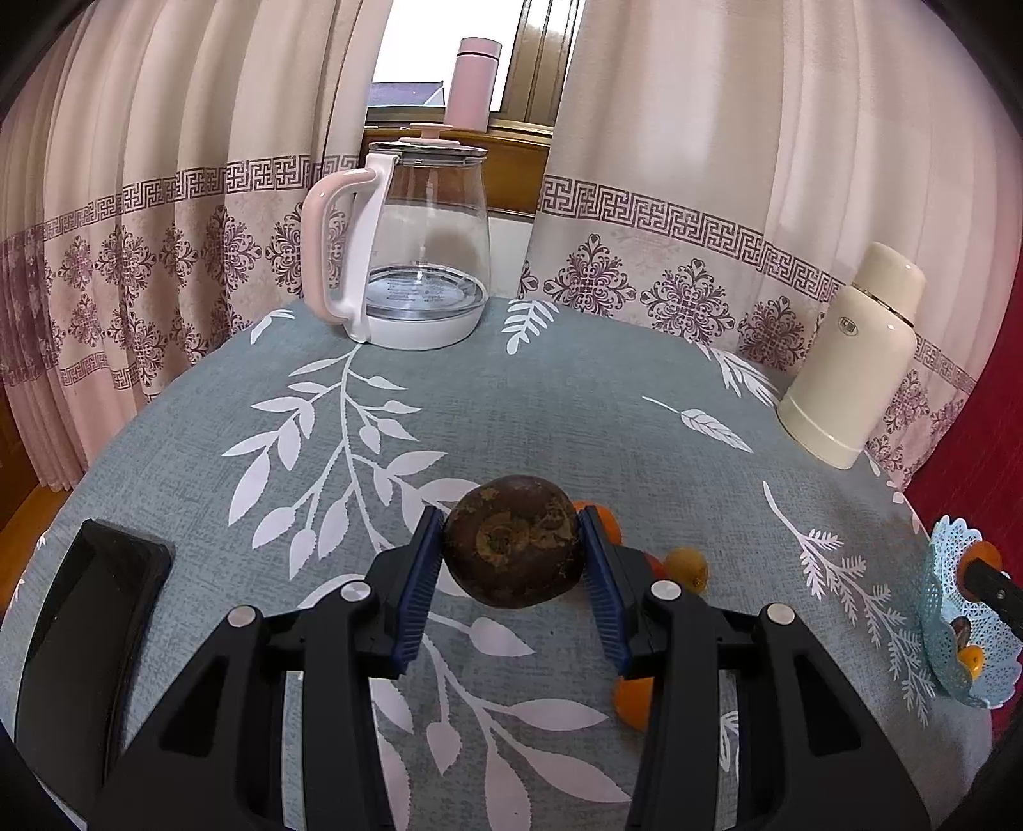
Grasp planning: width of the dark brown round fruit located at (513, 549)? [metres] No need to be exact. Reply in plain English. Side to side, the width of the dark brown round fruit located at (513, 549) is about 0.04m.
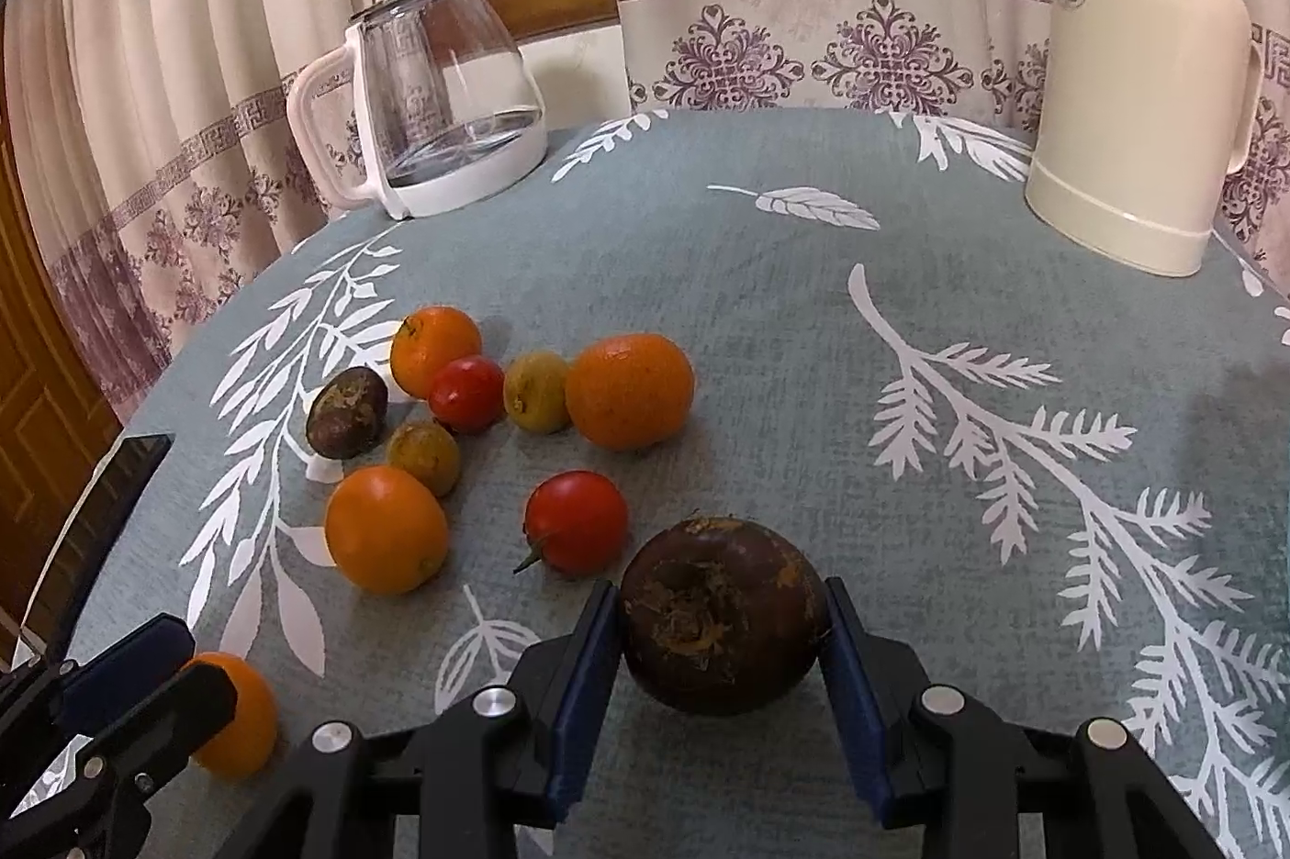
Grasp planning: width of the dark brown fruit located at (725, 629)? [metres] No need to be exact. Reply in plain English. Side to side, the width of the dark brown fruit located at (725, 629) is about 0.04m.
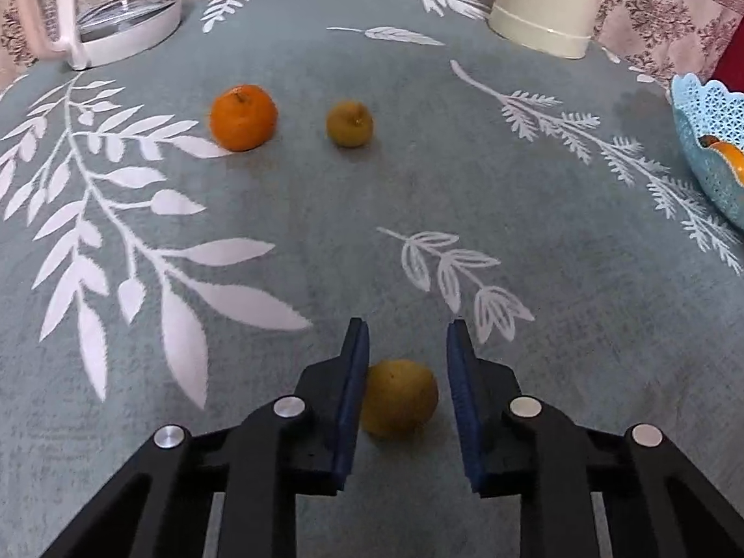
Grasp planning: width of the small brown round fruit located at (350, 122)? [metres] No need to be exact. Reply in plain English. Side to side, the width of the small brown round fruit located at (350, 122) is about 0.03m.
